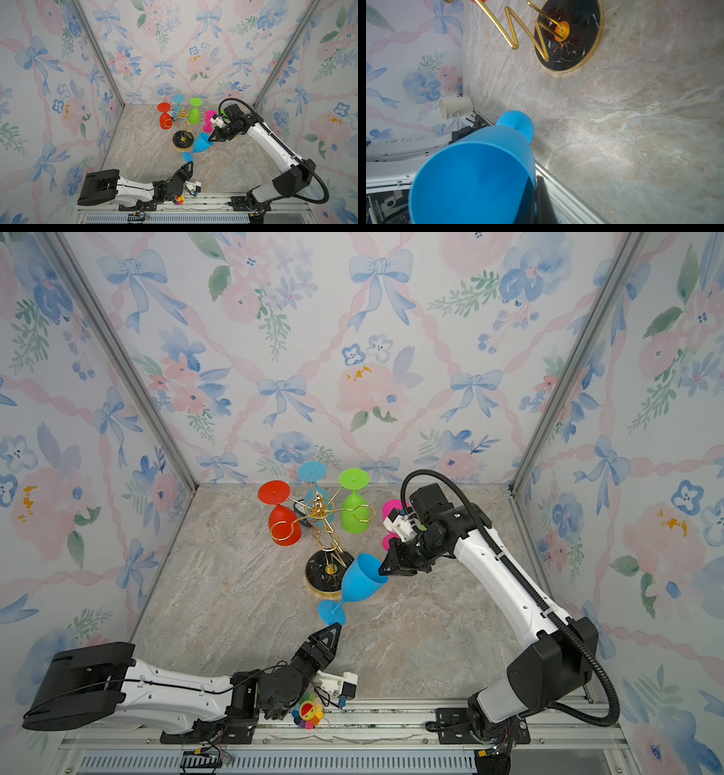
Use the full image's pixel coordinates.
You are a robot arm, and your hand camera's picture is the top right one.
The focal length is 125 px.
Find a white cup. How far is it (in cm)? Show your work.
Pixel: (455, 110)
Edges: (454, 97), (456, 117)
Apparent span = sqrt((456 - 454)^2 + (117 - 97)^2) = 20 px
Actual span: about 8.6 cm
Depth = focal length * actual span / apparent span = 125 * 8.6 / 20 = 53.8 cm
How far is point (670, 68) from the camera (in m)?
0.19
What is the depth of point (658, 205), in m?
0.23
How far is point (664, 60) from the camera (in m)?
0.20
